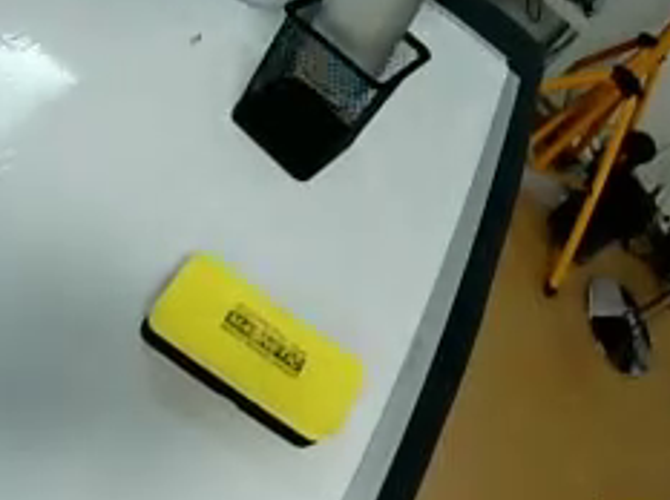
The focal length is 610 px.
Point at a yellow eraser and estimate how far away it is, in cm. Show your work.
Position in the image: (251, 352)
Edge pixels: (165, 289), (346, 416)
Apparent size = √((346 − 165)² + (416 − 289)²) = 221 px
True size ≈ 11.0 cm
Distance = focal length × true size ÷ apparent size = 610 × 11.0 ÷ 221 = 30.4 cm
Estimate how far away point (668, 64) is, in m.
1.93
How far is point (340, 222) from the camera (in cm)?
39.7
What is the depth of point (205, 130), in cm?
39.0
